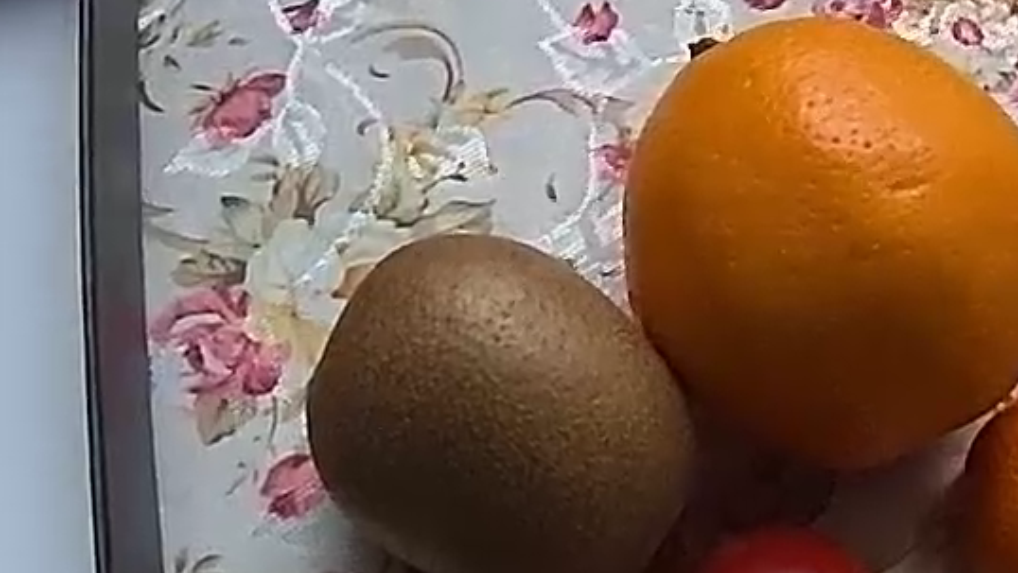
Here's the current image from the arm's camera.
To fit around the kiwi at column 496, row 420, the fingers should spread 0.056 m.
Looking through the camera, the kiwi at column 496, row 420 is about 0.191 m away.
